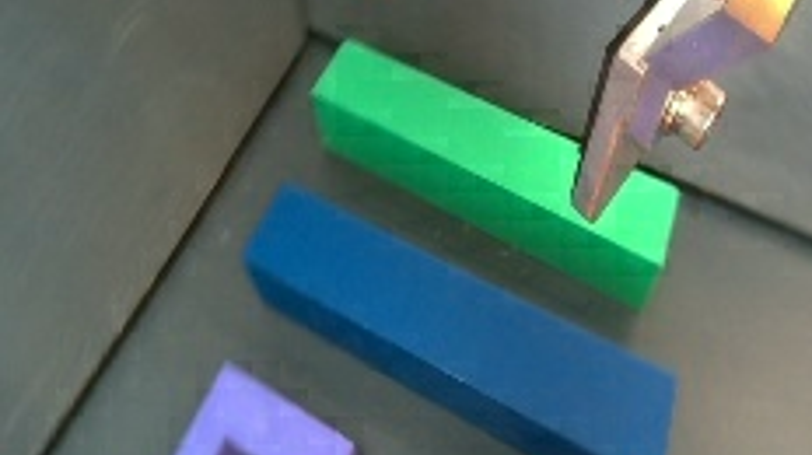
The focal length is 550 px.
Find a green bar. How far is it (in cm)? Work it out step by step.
Pixel: (467, 155)
Endpoints: (313, 91), (667, 252)
Apparent size = sqrt((667 - 313)^2 + (252 - 91)^2) = 389 px
Real size ≈ 19.8 cm
Depth = focal length * real size / apparent size = 550 * 19.8 / 389 = 28.0 cm
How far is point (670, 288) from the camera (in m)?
0.29
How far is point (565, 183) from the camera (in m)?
0.28
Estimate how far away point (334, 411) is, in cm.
26.6
